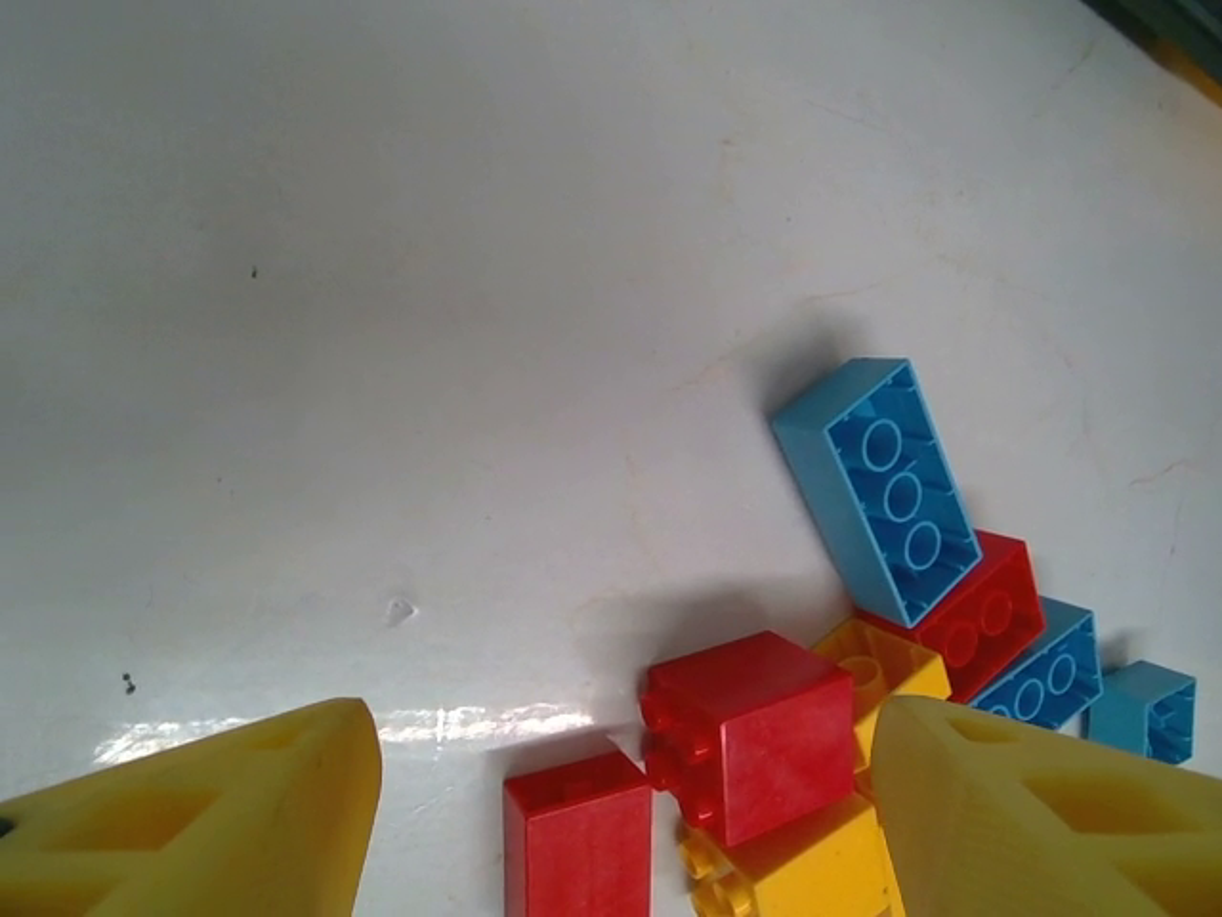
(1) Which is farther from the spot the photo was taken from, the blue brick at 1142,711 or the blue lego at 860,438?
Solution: It's the blue brick.
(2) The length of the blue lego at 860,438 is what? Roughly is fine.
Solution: I'd say 66 mm.
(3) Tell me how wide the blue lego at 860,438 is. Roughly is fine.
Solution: 36 mm wide.
